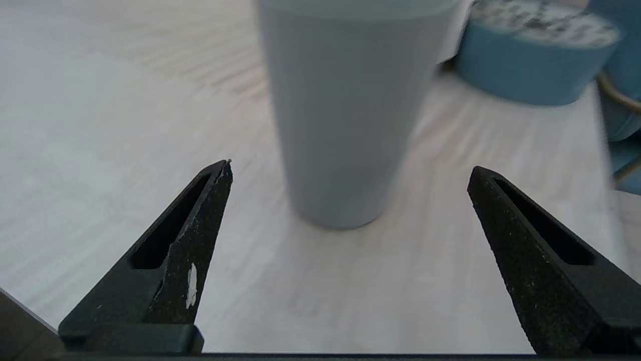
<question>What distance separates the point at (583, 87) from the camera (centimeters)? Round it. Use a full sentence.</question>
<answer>The point at (583, 87) sits 28 cm from the camera.</answer>
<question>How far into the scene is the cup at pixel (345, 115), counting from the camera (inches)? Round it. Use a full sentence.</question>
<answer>In this image, the depth of the cup at pixel (345, 115) is roughly 5 in.</answer>
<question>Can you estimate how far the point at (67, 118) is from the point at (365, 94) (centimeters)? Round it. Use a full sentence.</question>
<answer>The real-world distance between the point at (365, 94) and the point at (67, 118) is approximately 27 cm.</answer>
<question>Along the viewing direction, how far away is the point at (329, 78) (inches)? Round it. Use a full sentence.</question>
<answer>The estimated depth of the point at (329, 78) from the camera is 5 in.</answer>
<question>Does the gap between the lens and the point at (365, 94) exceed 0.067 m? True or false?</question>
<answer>true</answer>
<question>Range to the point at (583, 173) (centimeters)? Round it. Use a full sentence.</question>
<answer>The point at (583, 173) has a depth from the camera of 23 cm.</answer>
